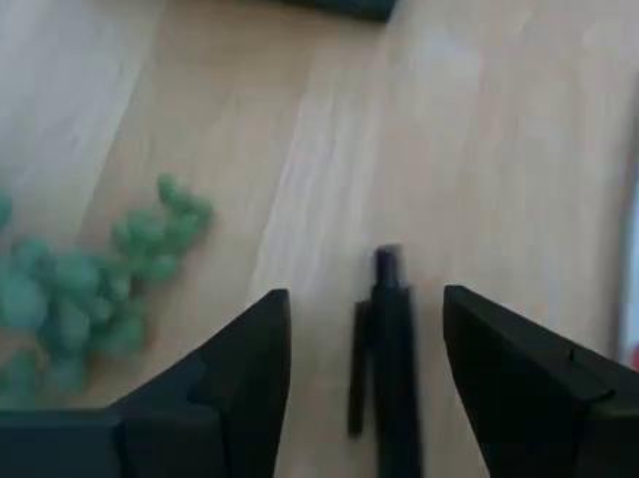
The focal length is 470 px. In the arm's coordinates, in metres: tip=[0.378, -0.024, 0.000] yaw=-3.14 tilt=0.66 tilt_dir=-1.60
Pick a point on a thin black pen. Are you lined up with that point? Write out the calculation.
Thin black pen: pixel (388, 354)
Where the gripper would land if lowered vertically: (360, 304)
Gap right in the image ≈ 0.006 m
Gap up in the image ≈ -0.012 m
Image right, in the arm's axes = (cos(yaw), sin(yaw)) = (cos(-3.14), sin(-3.14)) = (-1.000, -0.002)
Image up, in the arm's axes = (-sin(yaw), cos(yaw)) = (0.002, -1.000)
Move = gap right * image right + gap up * image up = 0.006 * (-1.000, -0.002) + (-0.012) * (0.002, -1.000) = (-0.006, 0.012) m
Goal = tip + move = (0.378, -0.024) + (-0.006, 0.012) = (0.372, -0.012) m
Length of the move = sqrt((-0.006)^2 + 0.012^2) = 0.013 m
Lined up (within 0.02 m)? 0.013 < 0.02, so yes
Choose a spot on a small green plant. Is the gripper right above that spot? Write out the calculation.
Small green plant: pixel (69, 289)
Where the gripper would land if lowered vertically: (360, 304)
Gap right in the image ≈ -0.065 m
Gap up in the image ≈ 0.002 m
Image right, in the arm's axes = (cos(yaw), sin(yaw)) = (cos(-3.14), sin(-3.14)) = (-1.000, -0.002)
Image up, in the arm's axes = (-sin(yaw), cos(yaw)) = (0.002, -1.000)
Move = gap right * image right + gap up * image up = -0.065 * (-1.000, -0.002) + 0.002 * (0.002, -1.000) = (0.065, -0.002) m
Goal = tip + move = (0.378, -0.024) + (0.065, -0.002) = (0.443, -0.026) m
Length of the move = sqrt(0.065^2 + (-0.002)^2) = 0.065 m
Lined up (within 0.02 m)? 0.065 >= 0.02, so no
